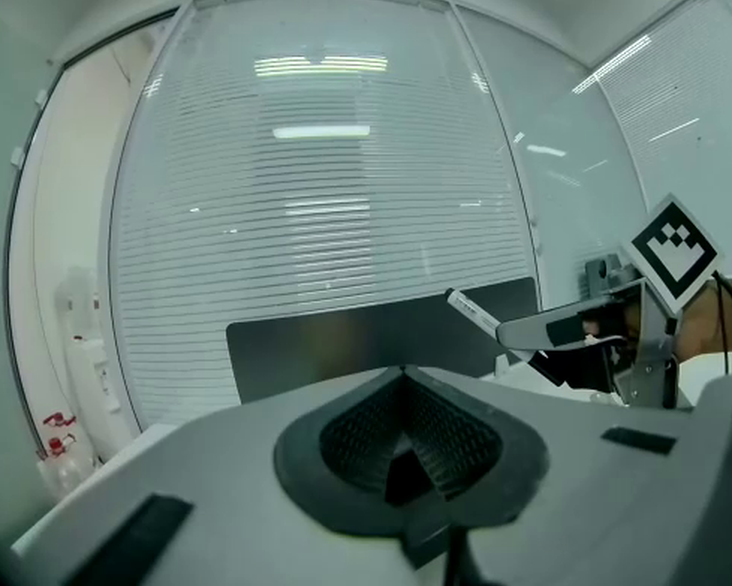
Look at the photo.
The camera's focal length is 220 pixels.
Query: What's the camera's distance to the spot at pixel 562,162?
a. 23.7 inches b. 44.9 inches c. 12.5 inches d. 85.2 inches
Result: a
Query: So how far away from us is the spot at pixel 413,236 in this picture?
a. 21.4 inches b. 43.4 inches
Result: a
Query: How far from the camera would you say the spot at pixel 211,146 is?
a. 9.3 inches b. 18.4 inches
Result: b
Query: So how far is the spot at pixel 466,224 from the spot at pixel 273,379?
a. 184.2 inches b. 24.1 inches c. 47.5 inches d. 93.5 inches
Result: b
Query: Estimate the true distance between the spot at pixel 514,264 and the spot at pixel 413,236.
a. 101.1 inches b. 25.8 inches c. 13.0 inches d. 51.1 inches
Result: c
